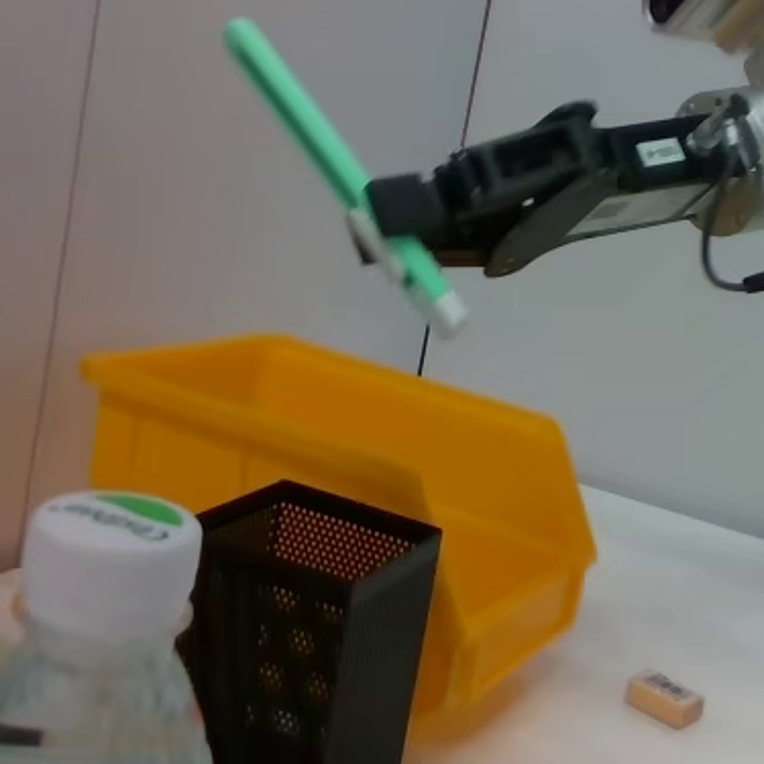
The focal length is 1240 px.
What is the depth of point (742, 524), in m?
0.932
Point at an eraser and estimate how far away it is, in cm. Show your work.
Pixel: (655, 693)
Edges: (629, 681), (700, 717)
Size in the image = √((700 - 629)² + (717 - 681)²) = 80 px
Actual size ≈ 3.6 cm
Distance = focal length × actual size / size in the image = 1240 × 3.6 / 80 = 55.8 cm
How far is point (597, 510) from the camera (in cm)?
88.4
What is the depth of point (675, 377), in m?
0.941
